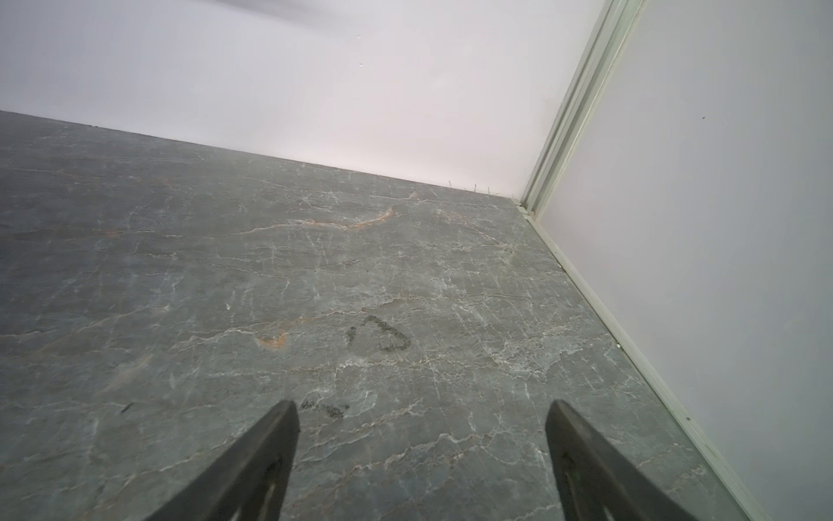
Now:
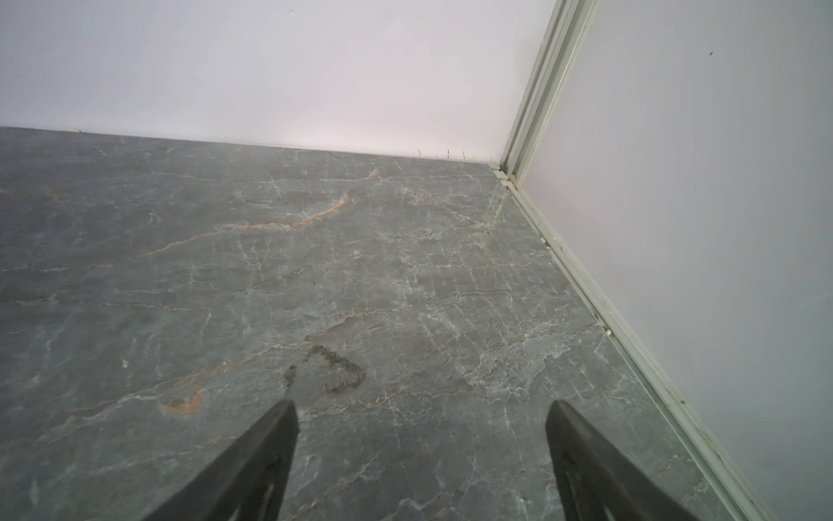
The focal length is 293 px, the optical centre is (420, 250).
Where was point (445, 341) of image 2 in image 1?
[475, 328]
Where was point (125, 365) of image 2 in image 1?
[228, 308]
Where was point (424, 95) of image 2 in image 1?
[459, 136]
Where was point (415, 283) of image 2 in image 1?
[449, 281]
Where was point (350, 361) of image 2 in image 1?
[398, 330]
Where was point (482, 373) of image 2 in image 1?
[506, 355]
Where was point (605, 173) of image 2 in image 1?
[616, 211]
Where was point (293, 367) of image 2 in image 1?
[353, 328]
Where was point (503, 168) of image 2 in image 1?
[523, 204]
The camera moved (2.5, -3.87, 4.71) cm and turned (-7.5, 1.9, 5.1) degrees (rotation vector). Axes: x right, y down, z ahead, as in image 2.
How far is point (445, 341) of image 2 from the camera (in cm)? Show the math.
Match in image 1: (475, 328)
Lens distortion: small
Without the rotation = (475, 328) rotated by (7.5, -1.9, -5.1) degrees = (469, 283)
Shift in y = 283 − 341 = -58 px
Pixels from centre = 283 − 250 = 33 px
Depth = (focal length × move down − pixels from centre × move ahead) ÷ shift = (293 × (-3.87) − 33 × 4.71) ÷ (-58) = (-1133.91 − 155.43) ÷ (-58) = -1289.34 ÷ (-58) = 22.2 cm
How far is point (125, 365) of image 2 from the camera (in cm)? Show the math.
Match in image 1: (228, 308)
Lens distortion: small
Without the rotation = (228, 308) rotated by (7.5, -1.9, -5.1) degrees = (222, 287)
Shift in x = 222 − 125 = 97 px
Pixels from centre = 222 − 420 = -198 px
Depth = (focal length × move right − pixels from centre × move ahead) ÷ shift = (293 × 2.5 − (-198) × 4.71) ÷ 97 = (732.5 − (-932.58)) ÷ 97 = 1665.08 ÷ 97 = 17.2 cm
